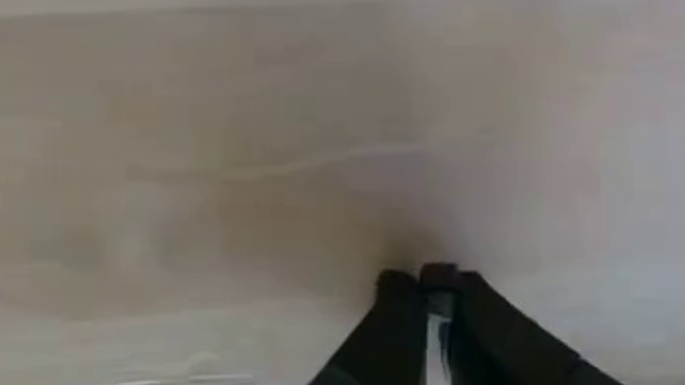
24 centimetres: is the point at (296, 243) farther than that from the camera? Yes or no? no
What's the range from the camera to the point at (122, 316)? 10.0 centimetres
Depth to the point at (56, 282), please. 9.7 centimetres
